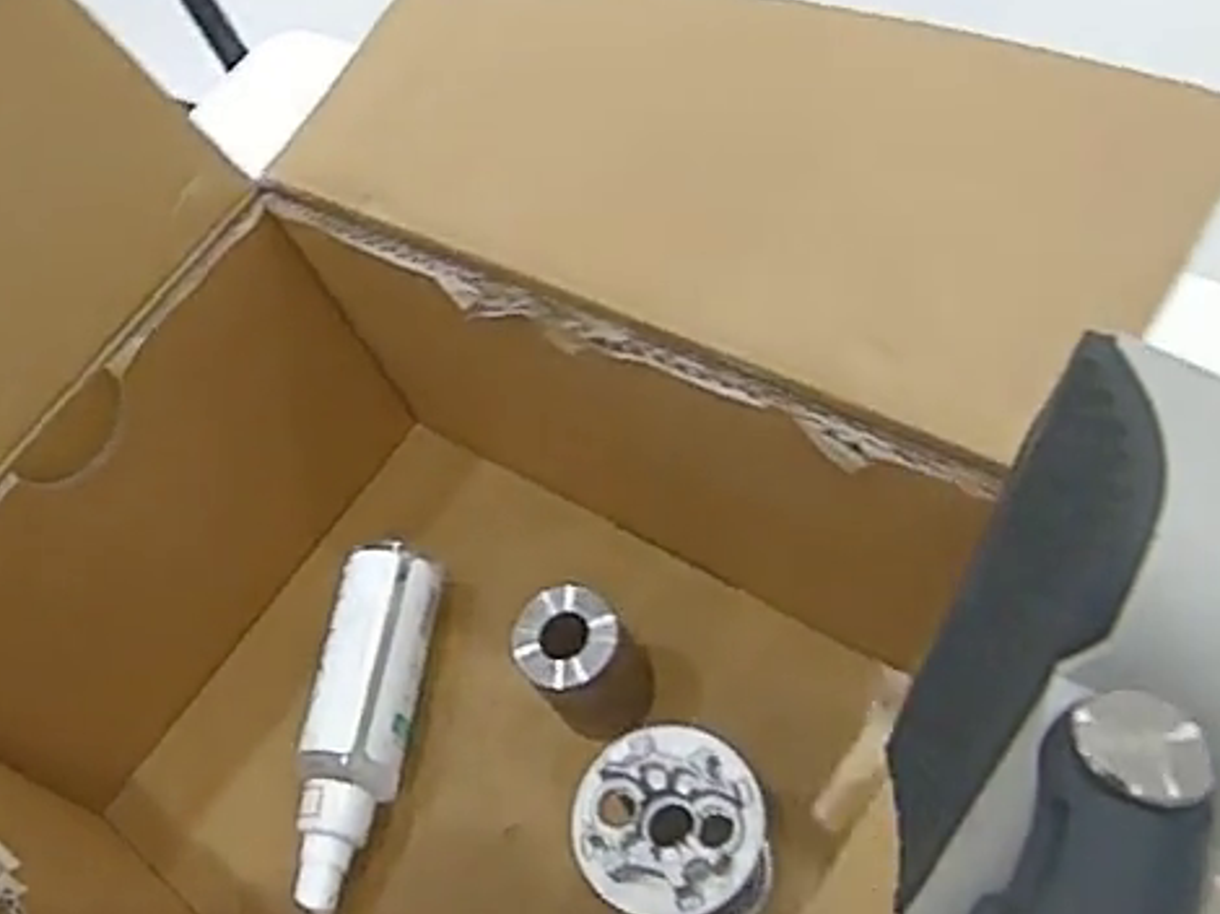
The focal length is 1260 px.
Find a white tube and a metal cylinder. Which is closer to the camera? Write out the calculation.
White tube: pixel (388, 595), depth ≈ 47.0 cm
Metal cylinder: pixel (665, 824), depth ≈ 37.1 cm
Depths: 37.1 < 47.0
Closer: metal cylinder
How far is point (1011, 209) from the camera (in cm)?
32.6
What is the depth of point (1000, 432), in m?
0.296
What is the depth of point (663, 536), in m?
0.477
